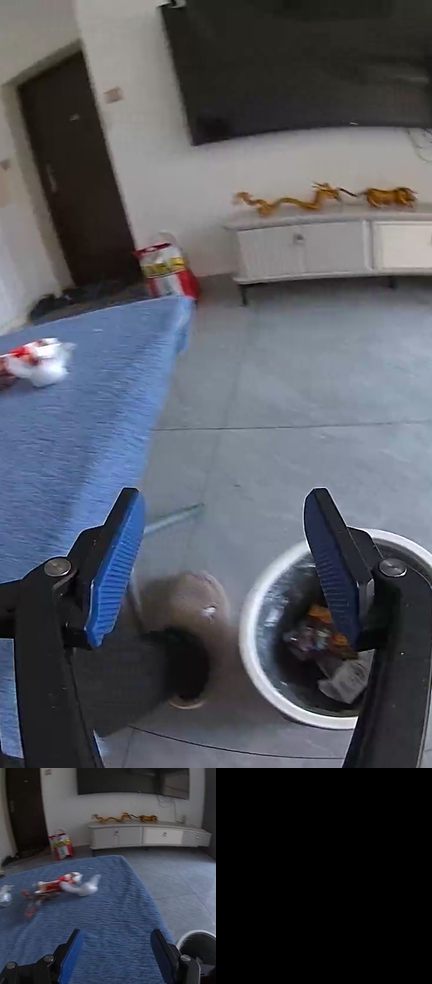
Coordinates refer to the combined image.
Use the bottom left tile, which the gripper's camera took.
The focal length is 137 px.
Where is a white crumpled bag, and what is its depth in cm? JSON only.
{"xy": [87, 888], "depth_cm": 35.0}
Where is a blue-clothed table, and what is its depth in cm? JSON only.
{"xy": [119, 968], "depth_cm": 21.4}
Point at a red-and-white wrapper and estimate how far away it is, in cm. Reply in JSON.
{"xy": [56, 884], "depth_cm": 35.1}
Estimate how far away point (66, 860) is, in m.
1.633
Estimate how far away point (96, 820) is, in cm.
155.8
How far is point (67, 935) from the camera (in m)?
0.268
